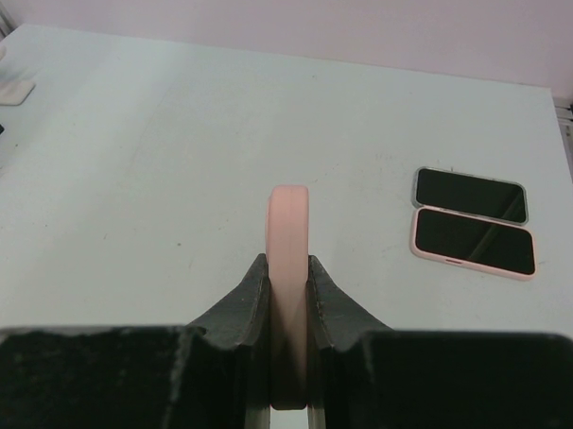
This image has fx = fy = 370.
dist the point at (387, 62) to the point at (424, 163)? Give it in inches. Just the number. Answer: 9.6
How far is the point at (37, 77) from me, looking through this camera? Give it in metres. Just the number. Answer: 0.714
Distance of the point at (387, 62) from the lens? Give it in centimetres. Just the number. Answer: 68.6
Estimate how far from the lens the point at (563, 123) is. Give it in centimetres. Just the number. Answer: 62.6
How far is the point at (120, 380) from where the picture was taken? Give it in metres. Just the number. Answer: 0.032
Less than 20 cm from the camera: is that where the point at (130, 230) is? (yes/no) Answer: No
